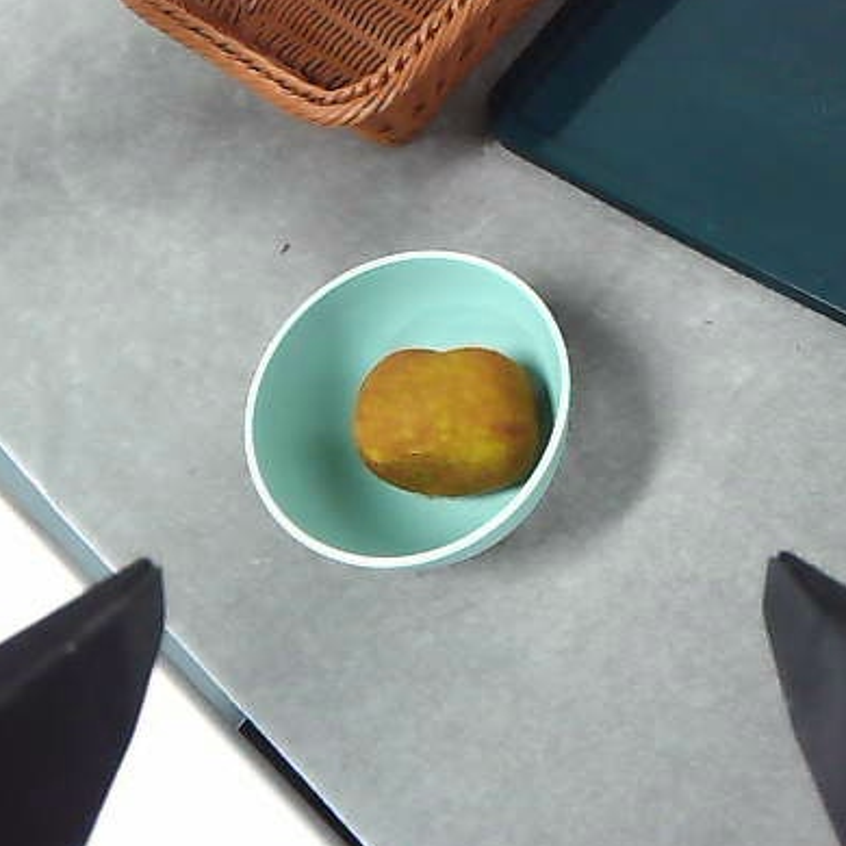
What do the fingertips have to move, sideways, up/down and forward/back, to reach the dark flat tray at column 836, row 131? 15.1 centimetres to the right; 1.2 centimetres up; 30.0 centimetres forward
Should you shift left or right to be lined up with the bowl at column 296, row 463? left
Is the bowl beyond where the jaws end up after a 50 centimetres advance along their pointing direction? True or false? false
